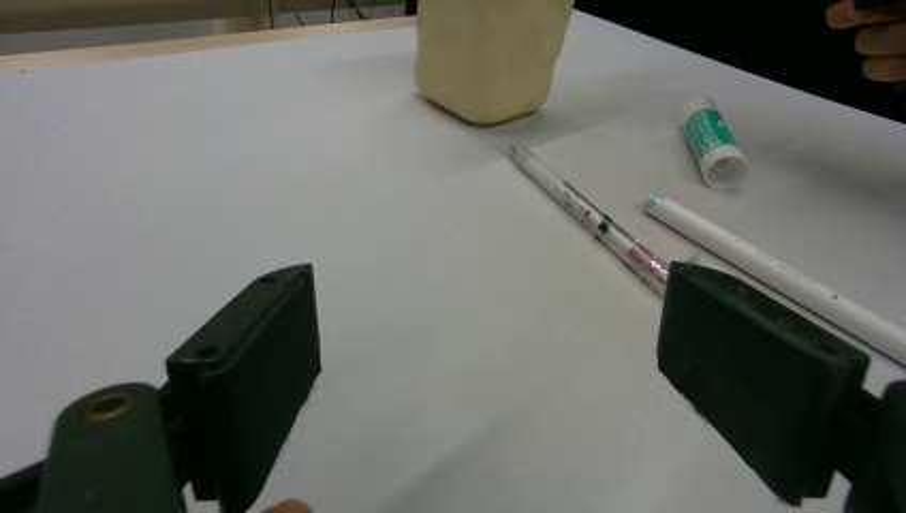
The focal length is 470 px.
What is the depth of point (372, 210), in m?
0.241
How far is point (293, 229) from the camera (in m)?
0.222
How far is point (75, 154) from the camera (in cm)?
24.6
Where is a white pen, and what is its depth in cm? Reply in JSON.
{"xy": [650, 266], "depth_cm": 22.2}
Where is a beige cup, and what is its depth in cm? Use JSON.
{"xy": [488, 39], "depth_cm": 28.0}
